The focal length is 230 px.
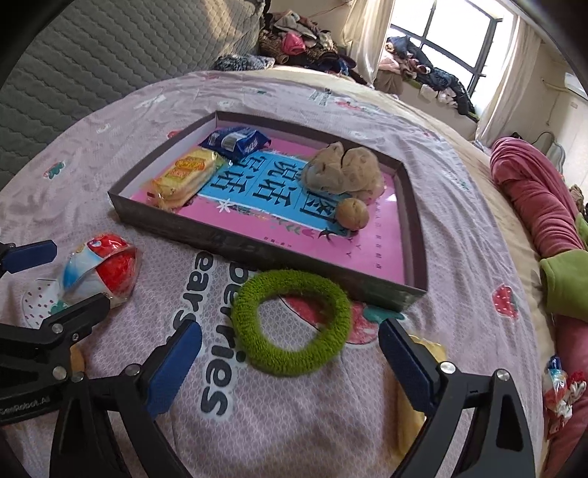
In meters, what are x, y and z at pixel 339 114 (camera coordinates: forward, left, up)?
(0.424, -0.106, 0.320)

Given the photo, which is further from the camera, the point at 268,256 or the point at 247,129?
the point at 247,129

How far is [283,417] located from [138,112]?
1.855ft

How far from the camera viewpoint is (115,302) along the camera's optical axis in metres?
0.117

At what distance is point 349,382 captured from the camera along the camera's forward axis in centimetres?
12.8

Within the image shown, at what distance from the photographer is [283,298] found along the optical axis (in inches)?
6.47

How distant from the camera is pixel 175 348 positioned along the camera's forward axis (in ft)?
0.266

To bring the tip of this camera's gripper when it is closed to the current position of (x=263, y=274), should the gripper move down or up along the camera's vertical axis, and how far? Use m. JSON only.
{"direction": "up", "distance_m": 0.025}

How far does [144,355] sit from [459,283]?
29.8cm

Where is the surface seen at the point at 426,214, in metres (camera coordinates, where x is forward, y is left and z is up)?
(0.264, -0.183, 0.059)

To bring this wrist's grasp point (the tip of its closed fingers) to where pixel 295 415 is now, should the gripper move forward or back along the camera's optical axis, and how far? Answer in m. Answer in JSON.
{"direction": "back", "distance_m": 0.021}

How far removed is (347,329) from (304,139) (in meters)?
0.276

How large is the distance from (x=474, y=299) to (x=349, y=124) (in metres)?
0.385

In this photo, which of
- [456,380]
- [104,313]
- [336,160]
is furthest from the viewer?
[336,160]

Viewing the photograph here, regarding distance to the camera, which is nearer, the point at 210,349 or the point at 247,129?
the point at 210,349

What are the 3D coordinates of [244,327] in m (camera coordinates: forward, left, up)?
(0.124, 0.028, -0.040)

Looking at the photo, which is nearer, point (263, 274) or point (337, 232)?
point (263, 274)

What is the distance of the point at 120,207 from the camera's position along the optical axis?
6.54 inches

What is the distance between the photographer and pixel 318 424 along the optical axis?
0.106m

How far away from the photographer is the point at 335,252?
19.6 centimetres

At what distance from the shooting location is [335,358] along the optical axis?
13.9 cm

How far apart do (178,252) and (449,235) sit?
1.015 ft

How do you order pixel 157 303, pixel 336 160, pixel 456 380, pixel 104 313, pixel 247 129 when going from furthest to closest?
pixel 247 129, pixel 336 160, pixel 157 303, pixel 104 313, pixel 456 380

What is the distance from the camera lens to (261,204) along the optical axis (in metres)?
0.215

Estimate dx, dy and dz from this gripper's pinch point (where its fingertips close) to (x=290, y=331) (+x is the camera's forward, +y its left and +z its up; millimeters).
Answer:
(19, 2, -14)

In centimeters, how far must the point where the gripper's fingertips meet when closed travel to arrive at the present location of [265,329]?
2.9

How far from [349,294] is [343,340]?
49 millimetres
